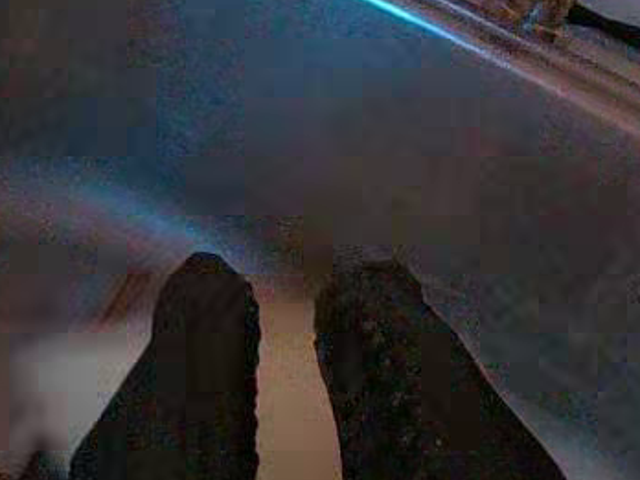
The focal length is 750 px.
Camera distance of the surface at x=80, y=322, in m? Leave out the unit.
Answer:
0.331
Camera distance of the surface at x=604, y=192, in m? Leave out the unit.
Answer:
0.328
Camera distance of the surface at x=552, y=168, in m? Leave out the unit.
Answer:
0.329
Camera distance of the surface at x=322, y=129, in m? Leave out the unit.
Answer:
0.339
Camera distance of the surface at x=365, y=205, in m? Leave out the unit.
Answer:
0.353
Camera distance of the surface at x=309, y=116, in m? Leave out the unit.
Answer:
0.337
